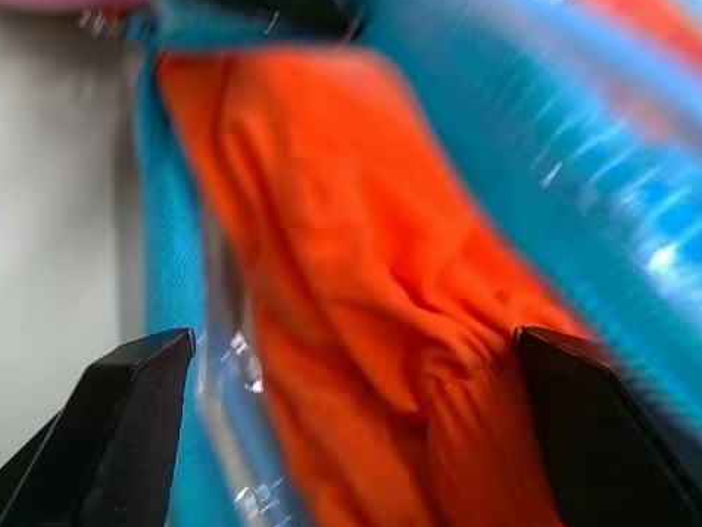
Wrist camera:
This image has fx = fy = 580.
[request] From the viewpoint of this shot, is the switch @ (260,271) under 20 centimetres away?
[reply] Switch not found.
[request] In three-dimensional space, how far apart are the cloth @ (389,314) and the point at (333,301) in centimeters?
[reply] 1.0
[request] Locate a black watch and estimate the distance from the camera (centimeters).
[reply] No black watch in this image.
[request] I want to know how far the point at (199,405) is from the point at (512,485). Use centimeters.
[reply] 5.6
